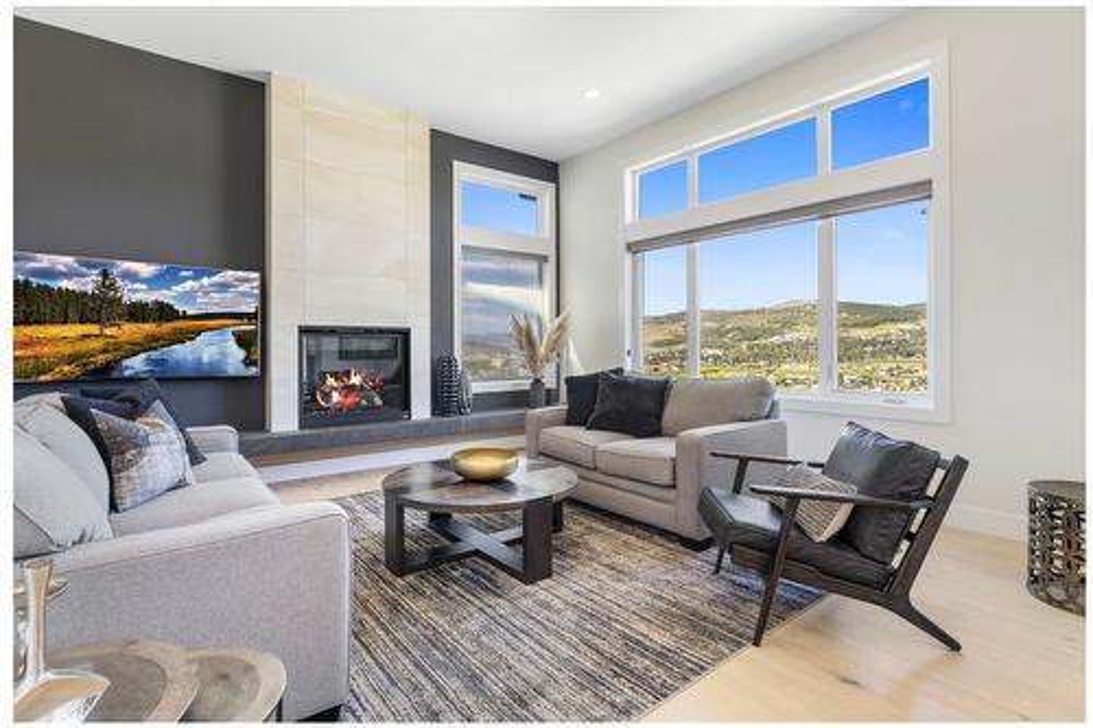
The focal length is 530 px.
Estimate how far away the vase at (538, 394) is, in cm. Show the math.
Endpoints: (538, 376), (536, 408)
Real size ≈ 32.0 cm
Size in pixels = sqrt((538 - 536)^2 + (408 - 376)^2) = 32 px
Depth = focal length * real size / size in pixels = 530 * 32.0 / 32 = 530.0 cm
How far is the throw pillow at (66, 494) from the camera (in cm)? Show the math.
Endpoints: (15, 426), (15, 558)
Real size ≈ 29.7 cm
Size in pixels = 558 - 426 = 132 px
Depth = focal length * real size / size in pixels = 530 * 29.7 / 132 = 119.2 cm
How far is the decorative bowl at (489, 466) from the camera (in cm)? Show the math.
Endpoints: (450, 463), (520, 463)
Real size ≈ 33.3 cm
Size in pixels = 520 - 450 = 70 px
Depth = focal length * real size / size in pixels = 530 * 33.3 / 70 = 252.1 cm
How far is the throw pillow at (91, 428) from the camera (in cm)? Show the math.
Endpoints: (108, 397), (108, 477)
Real size ≈ 29.1 cm
Size in pixels = 477 - 397 = 80 px
Depth = focal length * real size / size in pixels = 530 * 29.1 / 80 = 192.8 cm
